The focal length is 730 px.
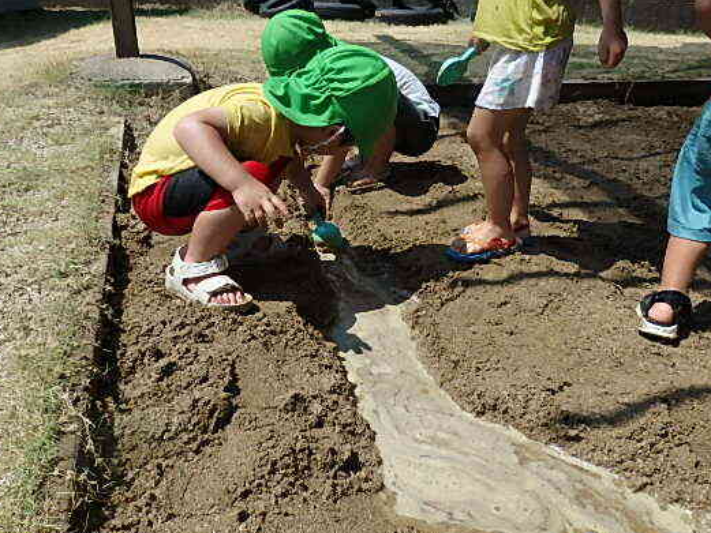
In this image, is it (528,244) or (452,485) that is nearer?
(452,485)

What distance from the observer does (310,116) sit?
2.24 metres

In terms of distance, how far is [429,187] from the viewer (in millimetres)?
3708

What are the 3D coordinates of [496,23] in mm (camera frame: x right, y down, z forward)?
(506, -874, 2603)

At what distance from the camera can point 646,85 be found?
5.08 metres

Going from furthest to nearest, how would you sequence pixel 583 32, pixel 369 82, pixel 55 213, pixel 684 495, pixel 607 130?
pixel 583 32 > pixel 607 130 > pixel 55 213 > pixel 369 82 > pixel 684 495

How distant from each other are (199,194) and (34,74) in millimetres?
3024

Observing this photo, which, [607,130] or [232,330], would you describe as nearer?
[232,330]

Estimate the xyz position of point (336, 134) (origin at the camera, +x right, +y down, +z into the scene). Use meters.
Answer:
(-0.06, -0.41, 2.28)

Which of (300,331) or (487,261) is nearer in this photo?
(300,331)

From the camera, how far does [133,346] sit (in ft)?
7.20

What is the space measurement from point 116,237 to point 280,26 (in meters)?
1.01

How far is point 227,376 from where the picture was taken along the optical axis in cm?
209

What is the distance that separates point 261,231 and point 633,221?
172 centimetres

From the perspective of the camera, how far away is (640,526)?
1.80 metres

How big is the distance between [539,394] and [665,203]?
5.72ft

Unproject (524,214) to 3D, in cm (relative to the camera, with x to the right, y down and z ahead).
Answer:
(71, -22, 301)

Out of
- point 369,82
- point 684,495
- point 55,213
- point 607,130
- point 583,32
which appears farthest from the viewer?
point 583,32

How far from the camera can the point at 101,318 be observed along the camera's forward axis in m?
2.23

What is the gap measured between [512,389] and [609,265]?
37.2 inches

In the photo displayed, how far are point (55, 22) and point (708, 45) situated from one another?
7.19 m

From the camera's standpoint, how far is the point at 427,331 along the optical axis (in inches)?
101

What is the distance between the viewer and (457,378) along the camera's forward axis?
2321 mm
